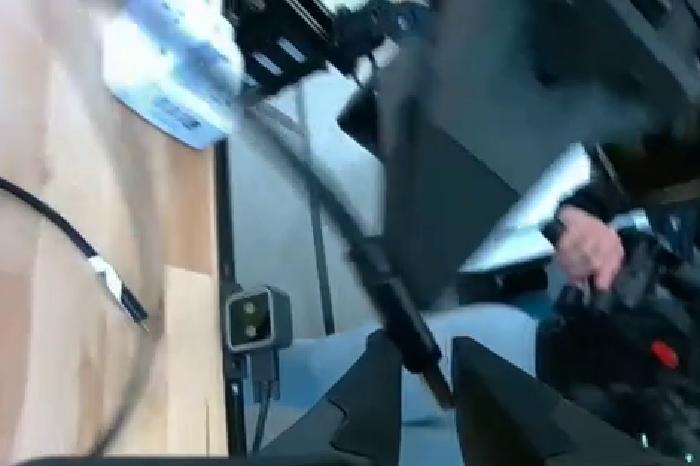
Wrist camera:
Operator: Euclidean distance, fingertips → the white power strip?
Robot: Approx. 13.6 in.
